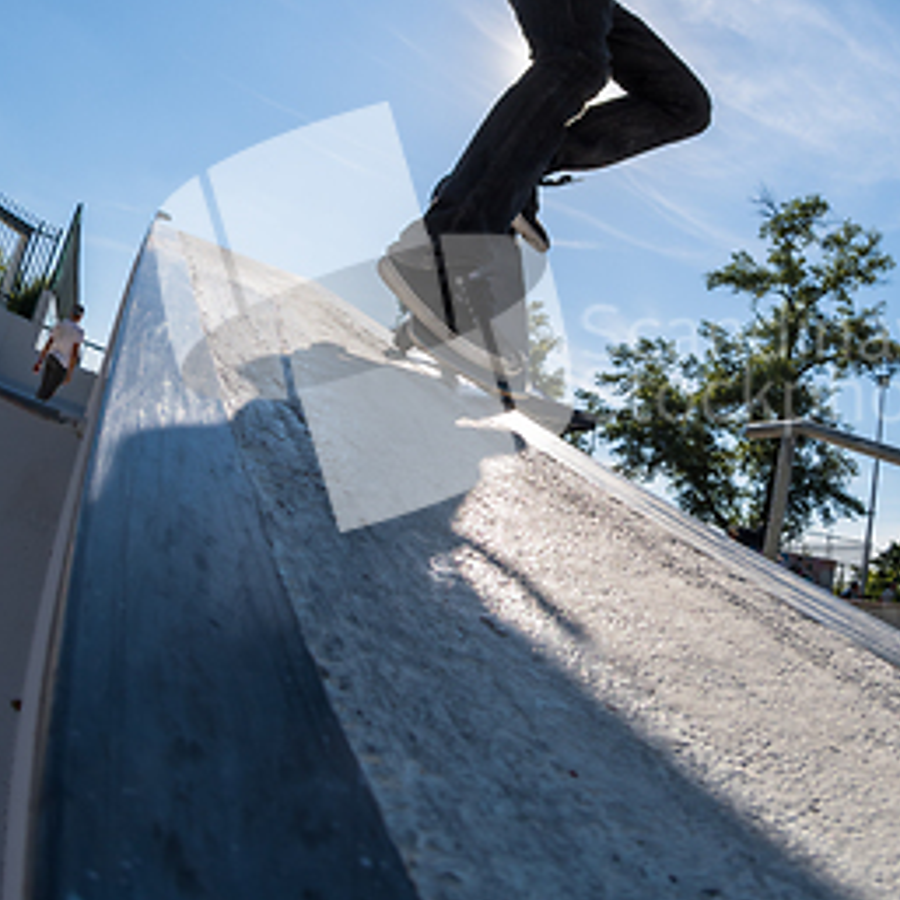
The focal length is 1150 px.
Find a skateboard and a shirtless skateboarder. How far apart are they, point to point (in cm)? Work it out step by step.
Skateboard: pixel (492, 379), depth ≈ 285.7 cm
Shirtless skateboarder: pixel (604, 29), depth ≈ 283.3 cm
Offset in the image plane ≈ 91.1 cm
Depth offset = 285.7 - 283.3 = 2.4 cm
Straight-line distance = √(offset in the image plane² + depth offset²) = √(91.1² + 2.4²) = 91.1 cm
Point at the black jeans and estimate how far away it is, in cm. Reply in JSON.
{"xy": [565, 78], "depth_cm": 275.5}
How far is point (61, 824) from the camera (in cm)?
96.3
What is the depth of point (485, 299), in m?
2.77
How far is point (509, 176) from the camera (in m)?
2.73
